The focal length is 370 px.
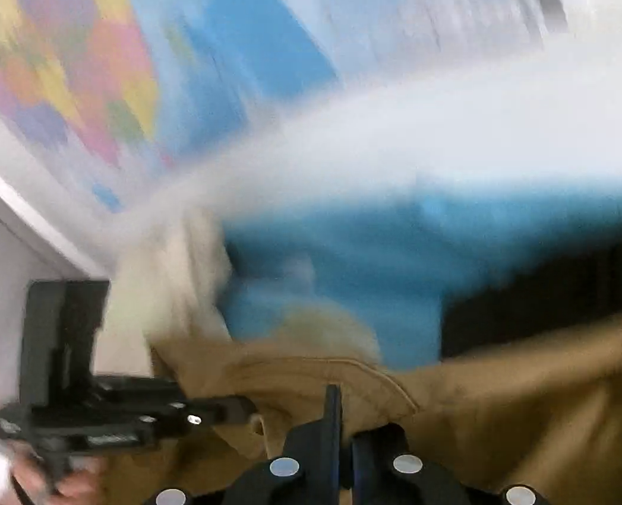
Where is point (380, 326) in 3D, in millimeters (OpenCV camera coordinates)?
(61, 64, 312)

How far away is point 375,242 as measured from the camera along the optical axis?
326 mm

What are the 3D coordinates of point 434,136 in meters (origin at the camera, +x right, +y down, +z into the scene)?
(0.087, -0.086, 0.246)

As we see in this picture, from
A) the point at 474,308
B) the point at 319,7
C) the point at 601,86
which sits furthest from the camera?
the point at 474,308

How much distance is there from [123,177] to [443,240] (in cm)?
47.7

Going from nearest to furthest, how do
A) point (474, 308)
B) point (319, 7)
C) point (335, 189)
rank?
point (319, 7) < point (474, 308) < point (335, 189)

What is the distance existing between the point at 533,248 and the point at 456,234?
6.4 cm

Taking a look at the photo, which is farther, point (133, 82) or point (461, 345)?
point (133, 82)

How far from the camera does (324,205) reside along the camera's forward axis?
36.4 cm

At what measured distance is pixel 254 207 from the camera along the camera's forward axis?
0.430 m

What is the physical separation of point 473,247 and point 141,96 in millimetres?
356

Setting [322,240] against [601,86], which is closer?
[601,86]

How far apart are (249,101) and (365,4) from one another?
13.9 centimetres

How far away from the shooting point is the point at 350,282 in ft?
1.193

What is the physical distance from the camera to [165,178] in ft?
1.527

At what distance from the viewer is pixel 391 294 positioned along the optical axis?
324mm

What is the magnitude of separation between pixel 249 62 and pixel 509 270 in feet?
0.846

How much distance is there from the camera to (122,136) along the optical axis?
1.372 ft

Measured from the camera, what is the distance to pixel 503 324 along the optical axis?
0.766 ft

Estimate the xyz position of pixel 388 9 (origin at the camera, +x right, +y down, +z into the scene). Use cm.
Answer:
(4.2, -14.8, 18.0)

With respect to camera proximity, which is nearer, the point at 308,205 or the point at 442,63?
the point at 442,63

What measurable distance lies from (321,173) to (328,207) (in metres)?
0.037

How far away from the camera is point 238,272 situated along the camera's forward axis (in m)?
0.520
